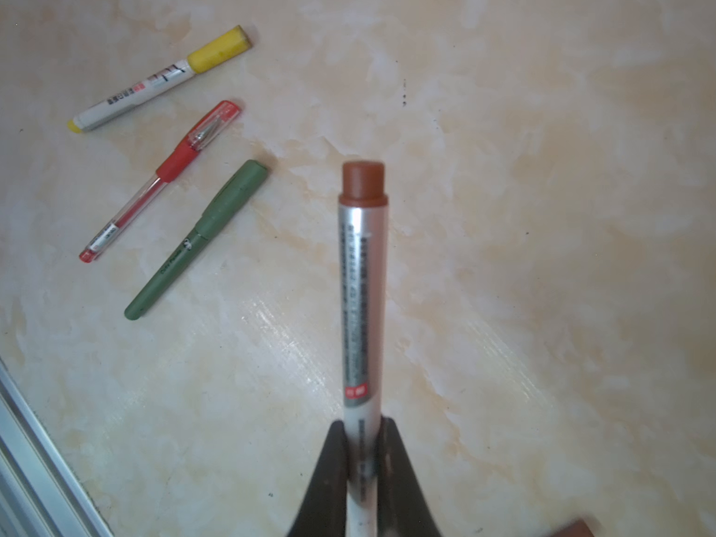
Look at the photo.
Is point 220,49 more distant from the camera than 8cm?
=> Yes.
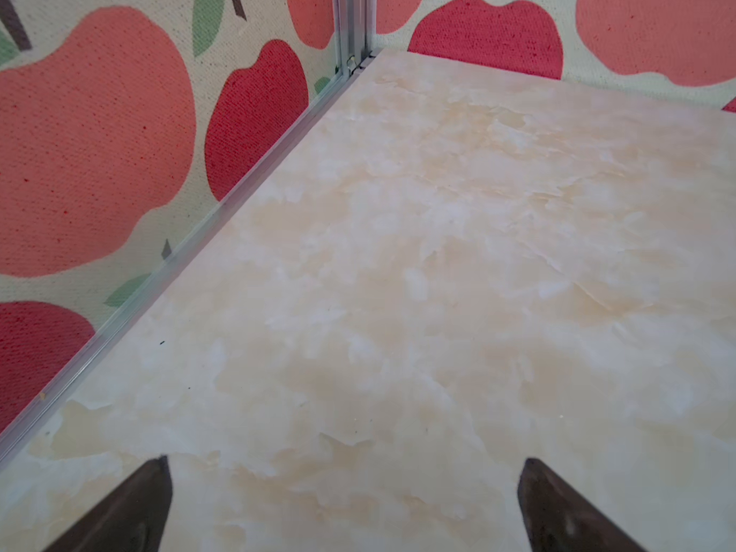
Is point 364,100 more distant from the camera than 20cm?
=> Yes.
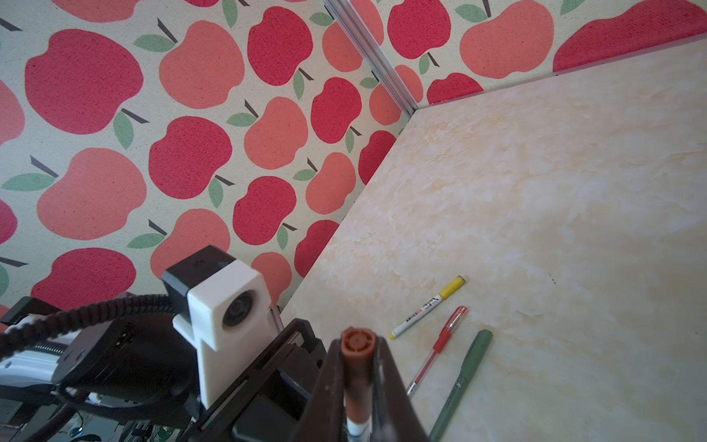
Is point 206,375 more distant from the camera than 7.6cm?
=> Yes.
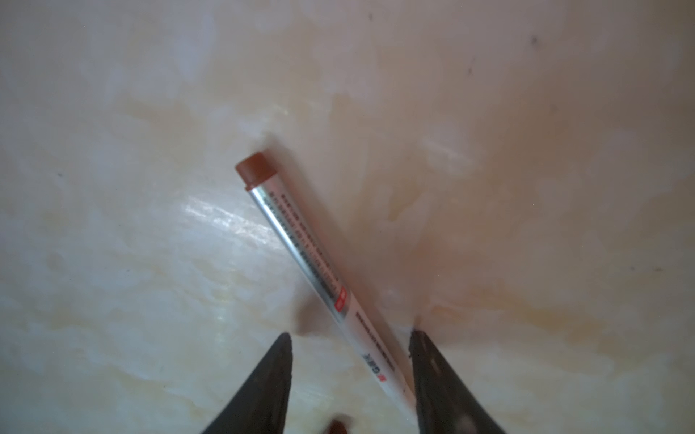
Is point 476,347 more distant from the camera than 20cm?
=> No.
